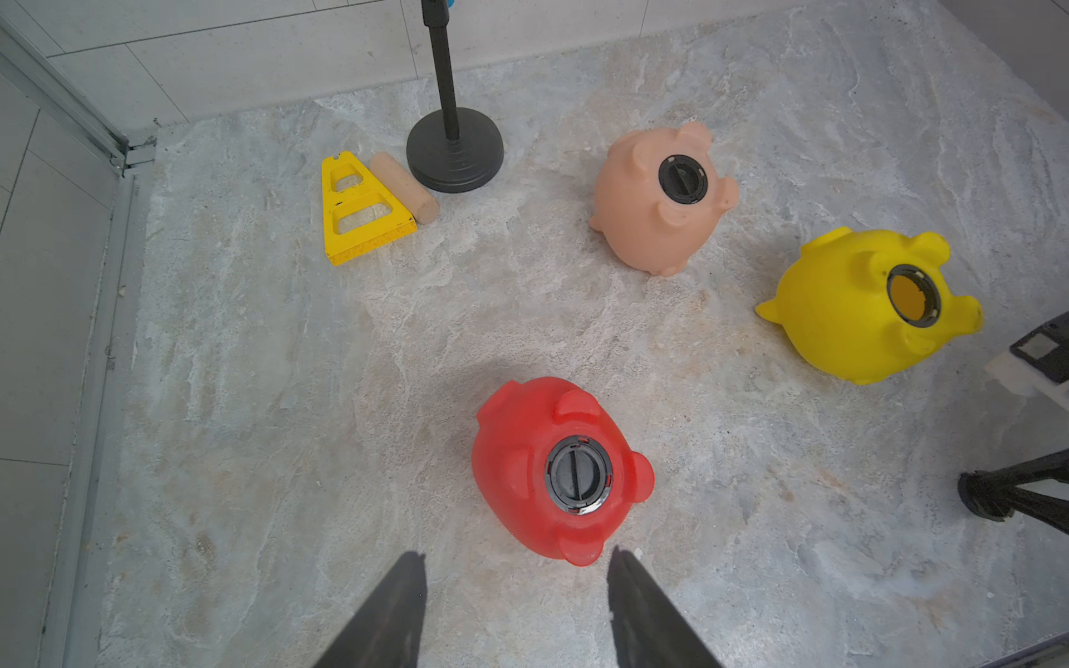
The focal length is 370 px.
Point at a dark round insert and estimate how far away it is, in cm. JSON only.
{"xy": [685, 182], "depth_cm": 31.3}
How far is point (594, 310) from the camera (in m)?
0.37
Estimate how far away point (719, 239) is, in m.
0.40
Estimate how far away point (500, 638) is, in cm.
27.4
